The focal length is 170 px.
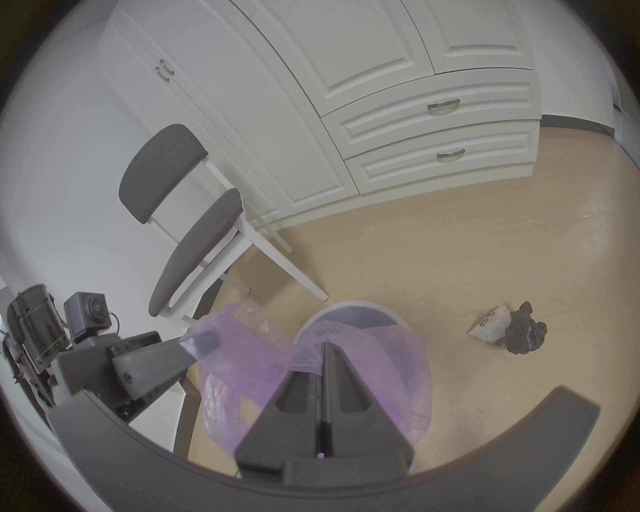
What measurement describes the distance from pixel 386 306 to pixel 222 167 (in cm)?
95.2

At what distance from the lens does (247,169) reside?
2.419 feet

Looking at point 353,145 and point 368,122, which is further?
point 353,145

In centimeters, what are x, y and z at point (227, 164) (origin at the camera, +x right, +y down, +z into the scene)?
(-45.5, -45.4, 72.7)

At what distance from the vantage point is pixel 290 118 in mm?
516

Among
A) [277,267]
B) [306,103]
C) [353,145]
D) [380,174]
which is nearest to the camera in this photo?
[306,103]

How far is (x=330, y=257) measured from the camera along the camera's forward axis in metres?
0.734

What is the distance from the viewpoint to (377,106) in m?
0.424

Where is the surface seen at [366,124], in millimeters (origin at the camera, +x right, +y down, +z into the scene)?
(156, -441, 484)

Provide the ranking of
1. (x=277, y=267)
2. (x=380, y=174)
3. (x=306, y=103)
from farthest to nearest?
(x=277, y=267), (x=380, y=174), (x=306, y=103)

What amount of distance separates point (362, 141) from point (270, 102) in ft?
1.178

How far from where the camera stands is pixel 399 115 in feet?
1.405

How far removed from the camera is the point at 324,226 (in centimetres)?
88.1

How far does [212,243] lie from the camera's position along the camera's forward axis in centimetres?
32.5

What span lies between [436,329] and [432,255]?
234 mm

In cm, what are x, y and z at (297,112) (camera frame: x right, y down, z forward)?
(-8.0, -50.3, 49.4)

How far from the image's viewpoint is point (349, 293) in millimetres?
582

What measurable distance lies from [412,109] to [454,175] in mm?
320

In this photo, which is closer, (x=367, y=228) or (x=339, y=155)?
(x=339, y=155)

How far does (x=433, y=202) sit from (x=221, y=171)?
3.311ft

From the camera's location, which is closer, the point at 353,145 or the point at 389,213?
the point at 353,145

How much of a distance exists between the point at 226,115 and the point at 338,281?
80.0 centimetres

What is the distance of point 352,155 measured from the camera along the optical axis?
1.950ft
